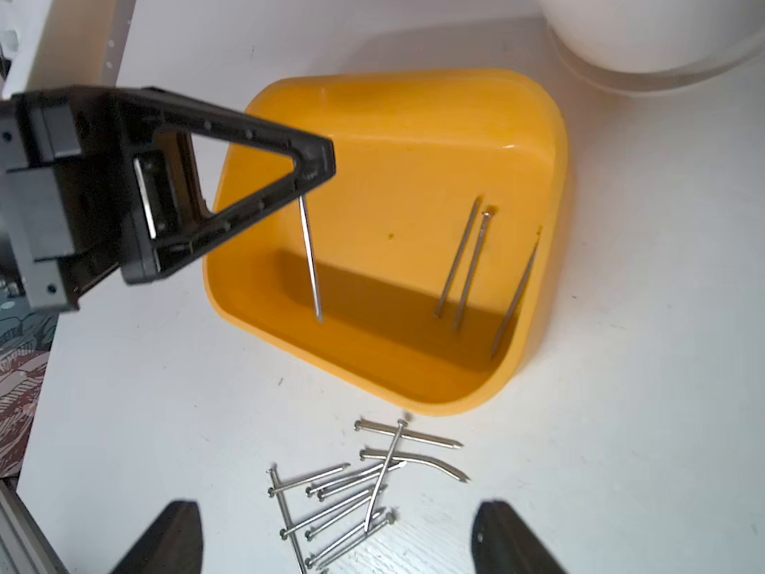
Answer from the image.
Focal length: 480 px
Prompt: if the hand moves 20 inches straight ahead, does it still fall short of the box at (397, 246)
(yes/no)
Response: no

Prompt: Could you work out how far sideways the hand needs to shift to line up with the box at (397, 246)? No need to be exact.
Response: right by 4 centimeters

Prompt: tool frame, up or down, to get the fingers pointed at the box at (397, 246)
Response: down

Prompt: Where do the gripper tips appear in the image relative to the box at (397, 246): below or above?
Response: below

